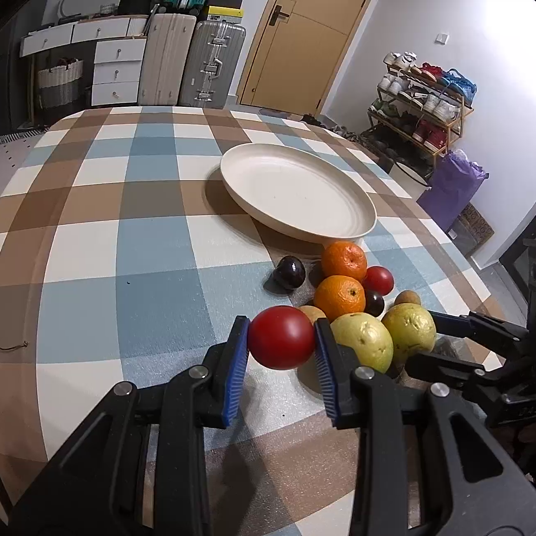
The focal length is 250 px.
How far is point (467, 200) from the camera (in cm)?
114.9
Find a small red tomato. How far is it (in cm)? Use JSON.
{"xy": [379, 280], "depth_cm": 21.8}
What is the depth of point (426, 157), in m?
1.43
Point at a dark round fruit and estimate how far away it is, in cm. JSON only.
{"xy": [289, 276], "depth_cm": 19.2}
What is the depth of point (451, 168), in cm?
111.7
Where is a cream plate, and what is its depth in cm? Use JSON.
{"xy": [287, 189], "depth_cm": 30.9}
